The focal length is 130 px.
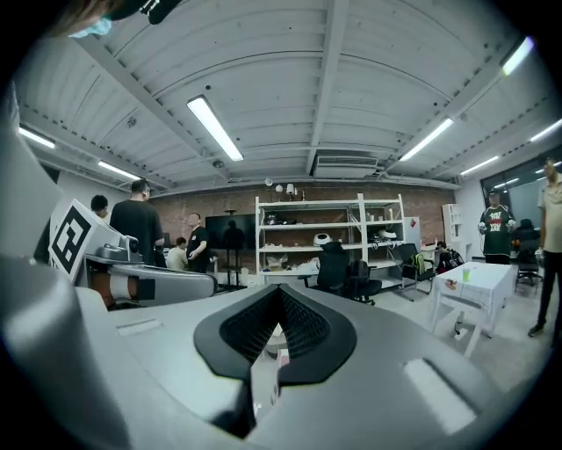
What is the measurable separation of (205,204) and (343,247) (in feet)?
10.818

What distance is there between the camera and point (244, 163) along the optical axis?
2.712 m

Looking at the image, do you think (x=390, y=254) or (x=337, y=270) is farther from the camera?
(x=390, y=254)

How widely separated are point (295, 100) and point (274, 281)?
310.5cm

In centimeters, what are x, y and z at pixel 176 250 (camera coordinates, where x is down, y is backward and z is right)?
(54.1, -199.2, -189.1)

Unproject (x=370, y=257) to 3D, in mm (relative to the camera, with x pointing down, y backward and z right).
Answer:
(819, -2550, 1973)

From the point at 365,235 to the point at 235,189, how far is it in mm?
2976

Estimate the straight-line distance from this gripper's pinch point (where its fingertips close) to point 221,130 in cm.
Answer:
180.0

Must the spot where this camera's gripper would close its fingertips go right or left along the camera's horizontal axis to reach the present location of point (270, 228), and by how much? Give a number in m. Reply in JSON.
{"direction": "left", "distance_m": 0.181}

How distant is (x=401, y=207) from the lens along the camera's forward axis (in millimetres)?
2075

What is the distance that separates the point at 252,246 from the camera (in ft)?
8.120

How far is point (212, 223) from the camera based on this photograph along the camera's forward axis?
257.9 cm

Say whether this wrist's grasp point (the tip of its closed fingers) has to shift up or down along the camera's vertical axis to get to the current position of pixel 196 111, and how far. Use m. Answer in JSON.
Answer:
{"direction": "up", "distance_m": 1.141}

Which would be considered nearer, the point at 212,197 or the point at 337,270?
the point at 337,270

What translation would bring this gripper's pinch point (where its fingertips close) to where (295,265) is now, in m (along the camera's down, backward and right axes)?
(0.797, -2.314, 0.282)

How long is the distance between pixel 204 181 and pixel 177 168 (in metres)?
0.759

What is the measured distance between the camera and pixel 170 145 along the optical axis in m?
1.761

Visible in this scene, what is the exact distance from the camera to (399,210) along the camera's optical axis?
2.357 m

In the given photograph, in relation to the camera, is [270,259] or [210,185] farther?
[210,185]

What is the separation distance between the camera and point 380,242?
6.957 feet

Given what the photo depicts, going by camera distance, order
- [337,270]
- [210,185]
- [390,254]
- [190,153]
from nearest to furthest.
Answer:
[337,270]
[190,153]
[390,254]
[210,185]

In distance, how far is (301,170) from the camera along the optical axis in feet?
9.883

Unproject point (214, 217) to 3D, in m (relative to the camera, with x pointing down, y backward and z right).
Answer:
(-0.072, -2.595, -1.385)

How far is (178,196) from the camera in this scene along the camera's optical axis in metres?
3.175

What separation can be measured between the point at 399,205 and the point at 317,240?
6.232 feet

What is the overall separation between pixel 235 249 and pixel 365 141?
3.154 metres

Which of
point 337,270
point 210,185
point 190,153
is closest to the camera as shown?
point 337,270
